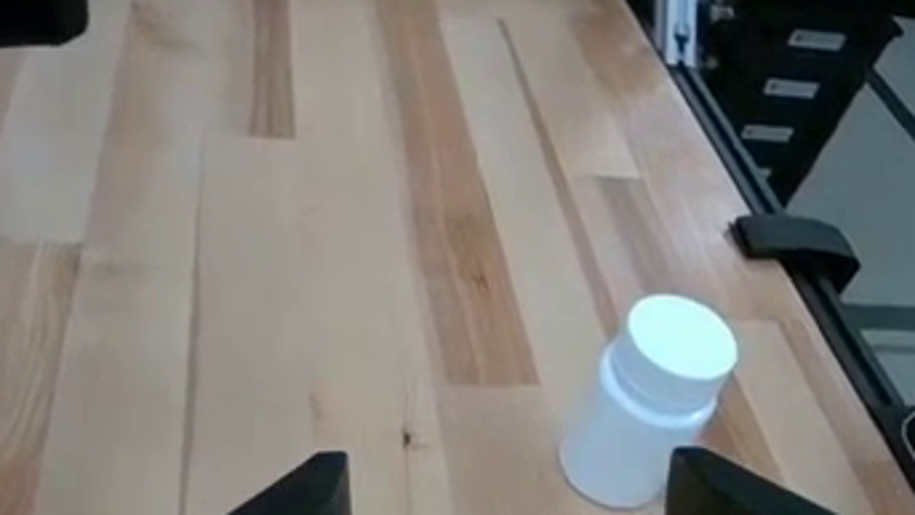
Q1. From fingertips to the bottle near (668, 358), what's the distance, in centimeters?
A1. about 16.1 centimetres

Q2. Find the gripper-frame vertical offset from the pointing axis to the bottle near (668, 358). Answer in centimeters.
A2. down: 3.9 centimetres

